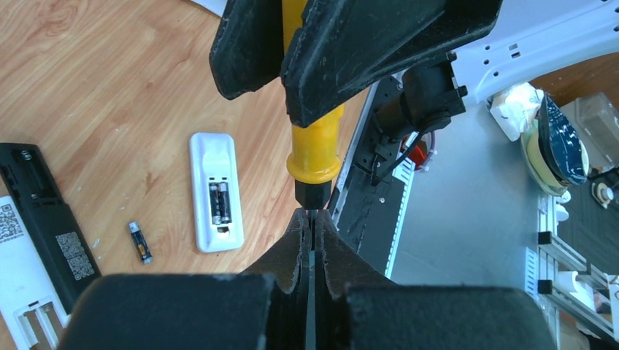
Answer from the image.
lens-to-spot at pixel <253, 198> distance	0.38 m
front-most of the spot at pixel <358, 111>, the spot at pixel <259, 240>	The spot at pixel <259, 240>
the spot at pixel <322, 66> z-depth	0.07 m
